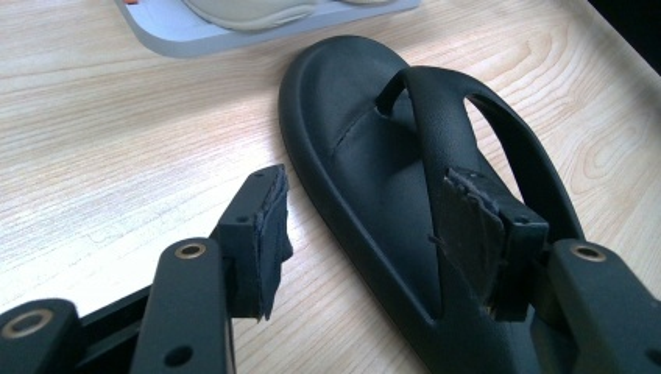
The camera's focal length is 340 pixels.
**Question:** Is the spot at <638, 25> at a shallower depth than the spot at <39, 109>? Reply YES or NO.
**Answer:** NO

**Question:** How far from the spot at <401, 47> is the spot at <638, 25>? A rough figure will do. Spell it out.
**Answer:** four hundred three millimetres

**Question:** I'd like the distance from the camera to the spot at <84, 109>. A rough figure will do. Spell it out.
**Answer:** one hundred sixty-one millimetres

